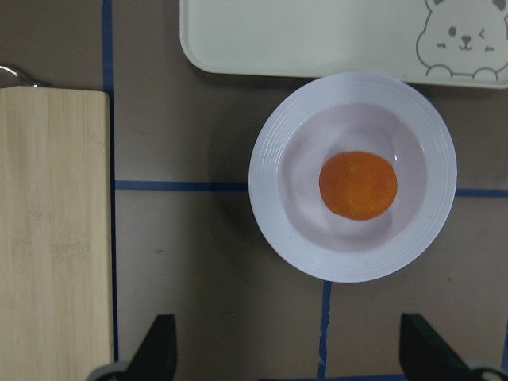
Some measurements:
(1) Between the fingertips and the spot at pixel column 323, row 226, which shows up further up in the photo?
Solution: In the photo, the spot at pixel column 323, row 226 appears further up.
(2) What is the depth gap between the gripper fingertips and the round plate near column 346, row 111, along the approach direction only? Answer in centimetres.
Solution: Around 23.6 centimetres forward.
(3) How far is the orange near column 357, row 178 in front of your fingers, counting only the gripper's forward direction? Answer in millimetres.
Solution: Close to 186 millimetres.
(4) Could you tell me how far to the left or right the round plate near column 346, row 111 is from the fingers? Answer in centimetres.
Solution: My estimate is 7.9 centimetres right.
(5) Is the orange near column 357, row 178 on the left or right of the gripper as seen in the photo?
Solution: Hmm, right.
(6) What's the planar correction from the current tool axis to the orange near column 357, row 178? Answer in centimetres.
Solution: The gripper should go 8.0 centimetres right and 4.9 centimetres up.
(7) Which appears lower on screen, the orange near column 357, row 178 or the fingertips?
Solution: In the frame, the fingertips appear lower than the orange near column 357, row 178.
